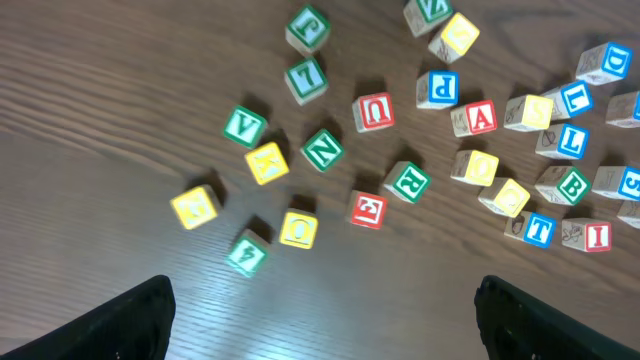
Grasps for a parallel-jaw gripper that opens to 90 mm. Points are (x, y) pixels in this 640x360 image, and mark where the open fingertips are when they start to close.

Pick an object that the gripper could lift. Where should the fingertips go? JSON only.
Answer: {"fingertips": [[509, 149], [530, 81]]}

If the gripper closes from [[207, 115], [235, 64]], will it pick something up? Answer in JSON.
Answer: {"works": false, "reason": "misses"}

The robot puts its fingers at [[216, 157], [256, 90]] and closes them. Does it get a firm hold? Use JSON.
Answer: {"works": true}

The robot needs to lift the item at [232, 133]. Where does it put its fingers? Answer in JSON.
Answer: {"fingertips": [[207, 139], [287, 120]]}

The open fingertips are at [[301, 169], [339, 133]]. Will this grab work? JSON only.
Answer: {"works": true}

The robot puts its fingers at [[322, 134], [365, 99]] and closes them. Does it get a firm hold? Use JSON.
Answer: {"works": false, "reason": "finger_hits_object"}

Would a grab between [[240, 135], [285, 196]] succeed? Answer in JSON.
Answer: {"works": false, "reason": "blocked"}

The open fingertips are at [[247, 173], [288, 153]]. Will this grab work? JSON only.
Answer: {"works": true}

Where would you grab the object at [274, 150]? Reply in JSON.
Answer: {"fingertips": [[243, 175], [292, 151]]}

